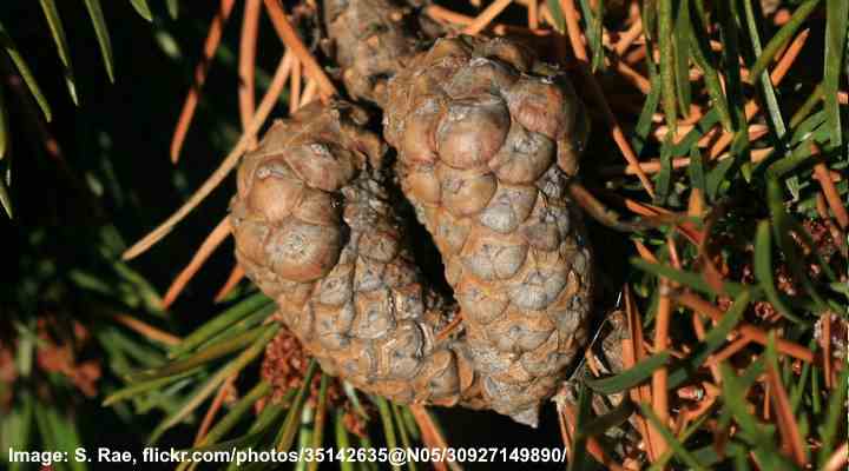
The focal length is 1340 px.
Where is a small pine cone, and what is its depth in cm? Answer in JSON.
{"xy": [498, 206], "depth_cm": 14.3}
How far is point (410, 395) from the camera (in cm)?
15.7
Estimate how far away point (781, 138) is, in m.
0.15
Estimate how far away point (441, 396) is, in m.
0.16
